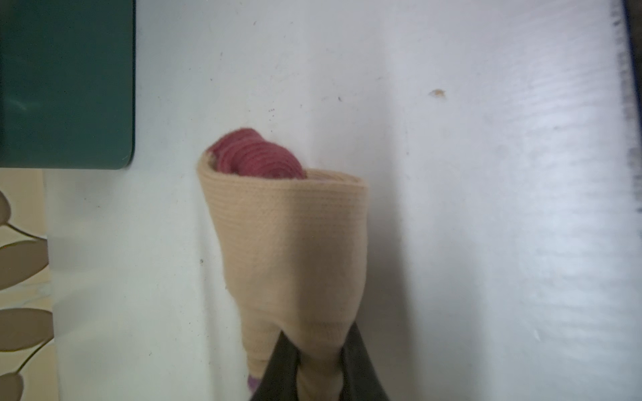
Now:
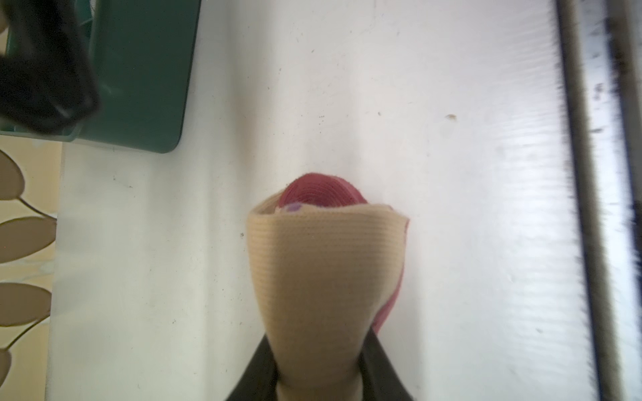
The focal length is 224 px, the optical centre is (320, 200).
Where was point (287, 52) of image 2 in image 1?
[227, 30]
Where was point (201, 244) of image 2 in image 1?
[165, 271]
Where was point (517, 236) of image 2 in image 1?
[546, 271]
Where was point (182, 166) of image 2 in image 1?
[139, 182]
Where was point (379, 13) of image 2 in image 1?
out of view
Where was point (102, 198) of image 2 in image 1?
[79, 219]
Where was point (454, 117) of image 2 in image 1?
[443, 93]
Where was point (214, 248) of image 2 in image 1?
[177, 276]
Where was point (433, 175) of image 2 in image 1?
[417, 182]
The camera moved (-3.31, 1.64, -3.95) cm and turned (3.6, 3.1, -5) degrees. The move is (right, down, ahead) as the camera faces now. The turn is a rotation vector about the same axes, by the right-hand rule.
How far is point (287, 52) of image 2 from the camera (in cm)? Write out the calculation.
Match in image 1: (227, 30)
Lens distortion: small, but non-square pixels can throw off triangulation
Estimated depth ~ 19.3 cm
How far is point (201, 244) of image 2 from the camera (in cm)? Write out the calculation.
Match in image 1: (165, 271)
Lens distortion: small
With the camera's turn undone = (165, 271) rotated by (-3.6, -3.1, 5) degrees = (136, 275)
Parallax in x = 136 - 201 = -65 px
Pixels from centre = 136 - 320 = -184 px
Depth = (focal length * move right - pixels from centre * move ahead) / parallax = (224 * (-3.31) - (-184) * (-3.95)) / (-65) = (-741.44 - 726.8) / (-65) = -1468.24 / (-65) = 22.6 cm
